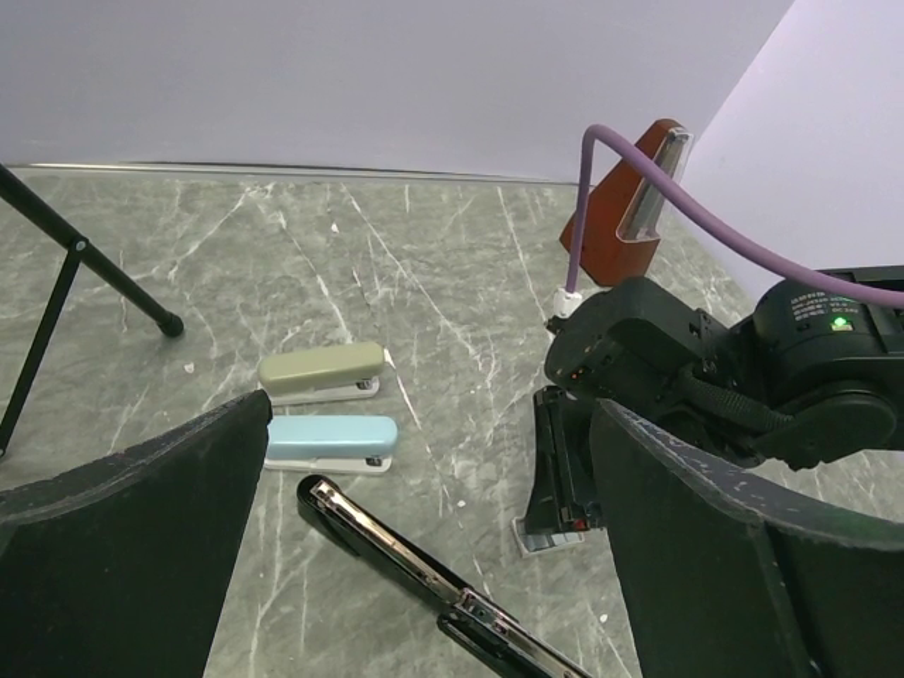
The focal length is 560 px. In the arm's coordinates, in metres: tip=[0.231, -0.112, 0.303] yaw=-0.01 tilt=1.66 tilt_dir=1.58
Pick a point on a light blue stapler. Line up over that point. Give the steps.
Light blue stapler: at (308, 444)
Going straight down, the gripper lands at: (300, 677)
Offset right in the image ≈ -0.026 m
Offset up in the image ≈ 0.144 m
Image right, in the arm's axes = (cos(yaw), sin(yaw)) = (cos(-0.01), sin(-0.01)) = (1.000, -0.010)
Image up, in the arm's axes = (-sin(yaw), cos(yaw)) = (0.010, 1.000)
Move = offset right × image right + offset up × image up = -0.026 × (1.000, -0.010) + 0.144 × (0.010, 1.000) = (-0.025, 0.144) m
Goal = tip + move = (0.231, -0.112) + (-0.025, 0.144) = (0.206, 0.032) m
Distance to move = √((-0.025)² + 0.144²) = 0.146 m
Lined up before moving (within 0.02 m)? 0.146 ≥ 0.02, so no
